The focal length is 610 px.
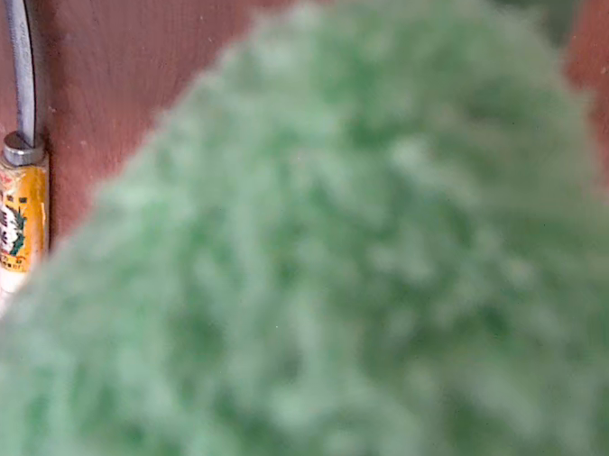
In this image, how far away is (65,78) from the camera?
11.15 inches

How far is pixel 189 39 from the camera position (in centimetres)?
23.3

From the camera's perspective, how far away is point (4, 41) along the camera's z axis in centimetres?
29.4

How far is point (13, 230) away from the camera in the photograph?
12.91 inches

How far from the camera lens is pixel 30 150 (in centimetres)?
30.3

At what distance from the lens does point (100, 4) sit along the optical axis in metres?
0.249

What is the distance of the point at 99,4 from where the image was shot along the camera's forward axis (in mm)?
250

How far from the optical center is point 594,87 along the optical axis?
0.528ft
